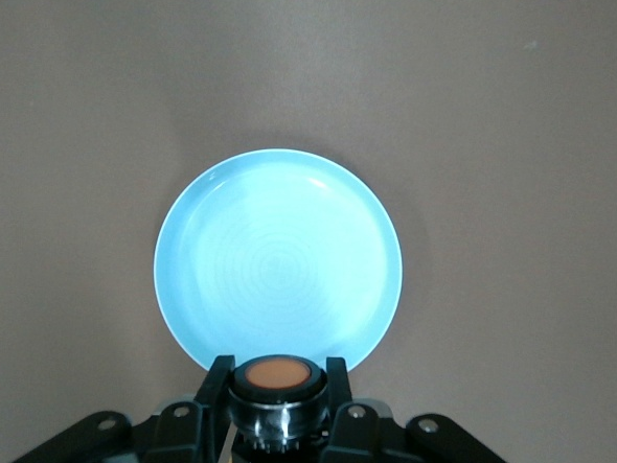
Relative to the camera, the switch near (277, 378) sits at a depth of 14.2 centimetres.
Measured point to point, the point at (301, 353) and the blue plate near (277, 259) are 7.9 centimetres apart.
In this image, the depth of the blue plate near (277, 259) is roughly 31.8 centimetres.
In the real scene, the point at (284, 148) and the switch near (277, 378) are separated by 20.7 centimetres, point to point.
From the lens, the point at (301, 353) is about 32.5 centimetres away.
